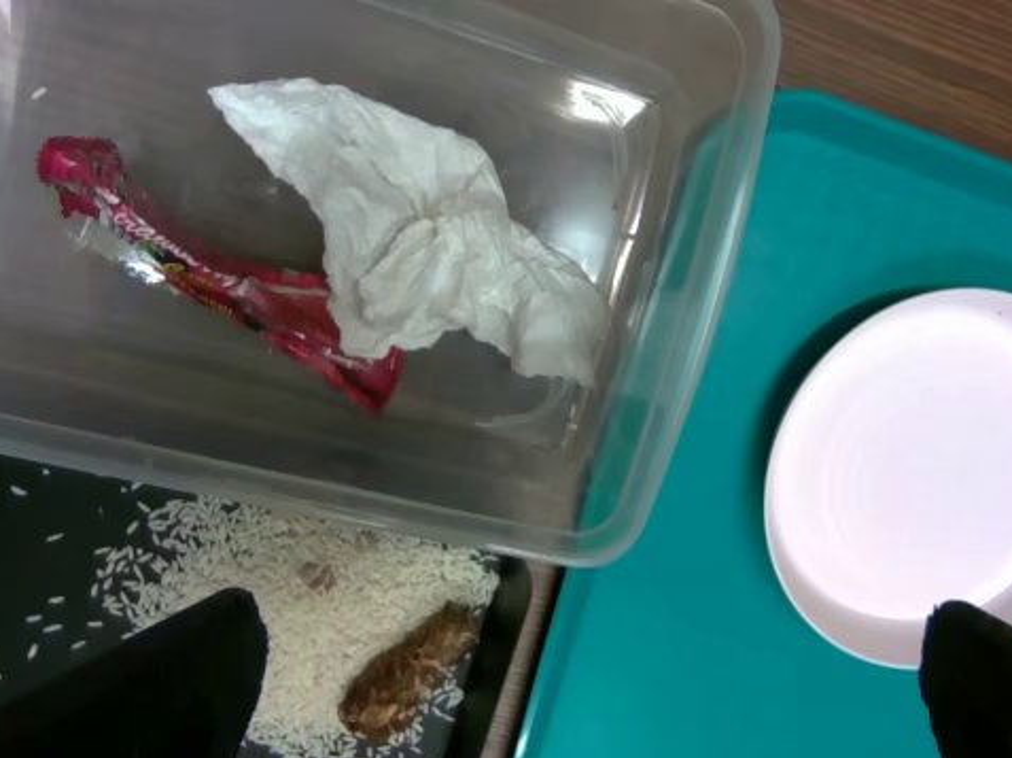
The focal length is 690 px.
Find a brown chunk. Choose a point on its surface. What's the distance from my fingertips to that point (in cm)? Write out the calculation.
Where the fingertips would meet: at (588, 627), depth: about 9.5 cm
Brown chunk: at (397, 678), depth: about 30.3 cm
Ahead = object depth - fingertip depth = 30.3 - 9.5 = 20.8 cm
Right of the fingertips: about -8.6 cm
Down from the fingertips: about 9.6 cm
Total distance = sqrt(ahead^2 + right^2 + down^2) = sqrt(20.8^2 + (-8.6)^2 + 9.6^2) = 24.5 cm
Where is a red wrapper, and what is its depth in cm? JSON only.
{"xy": [276, 298], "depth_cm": 25.6}
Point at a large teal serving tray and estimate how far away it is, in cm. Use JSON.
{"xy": [690, 676], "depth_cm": 34.6}
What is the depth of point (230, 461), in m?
0.286
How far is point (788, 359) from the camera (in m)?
0.328
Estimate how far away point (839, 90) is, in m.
0.315
